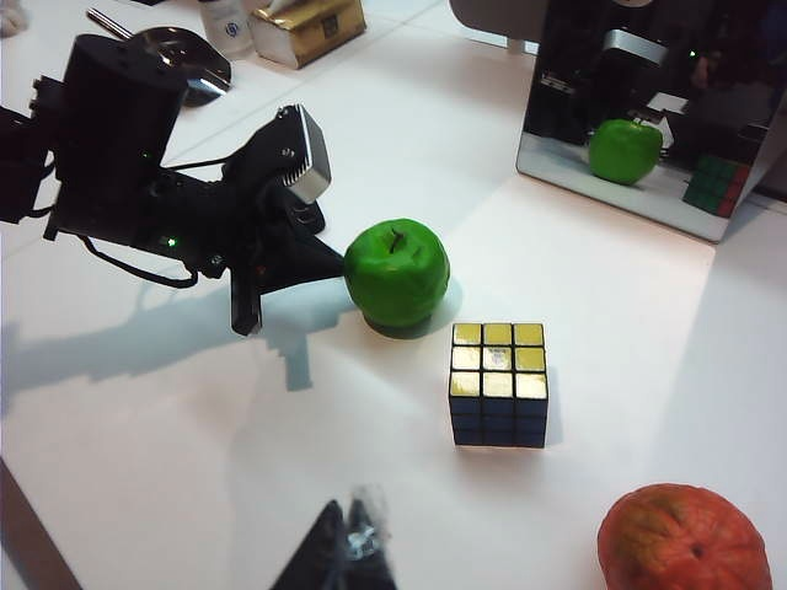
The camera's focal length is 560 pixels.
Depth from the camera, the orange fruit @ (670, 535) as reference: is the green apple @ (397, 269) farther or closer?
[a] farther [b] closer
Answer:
a
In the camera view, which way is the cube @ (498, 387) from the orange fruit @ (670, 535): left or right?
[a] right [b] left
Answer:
b
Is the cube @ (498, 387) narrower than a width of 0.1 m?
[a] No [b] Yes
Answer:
b
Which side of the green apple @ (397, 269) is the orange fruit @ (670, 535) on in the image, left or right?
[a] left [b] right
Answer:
b
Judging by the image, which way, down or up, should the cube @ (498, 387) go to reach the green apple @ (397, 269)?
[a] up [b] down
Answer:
a
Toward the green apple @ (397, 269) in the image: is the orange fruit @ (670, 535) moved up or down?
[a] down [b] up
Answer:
b
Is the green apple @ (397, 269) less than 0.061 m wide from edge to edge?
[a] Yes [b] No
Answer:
b
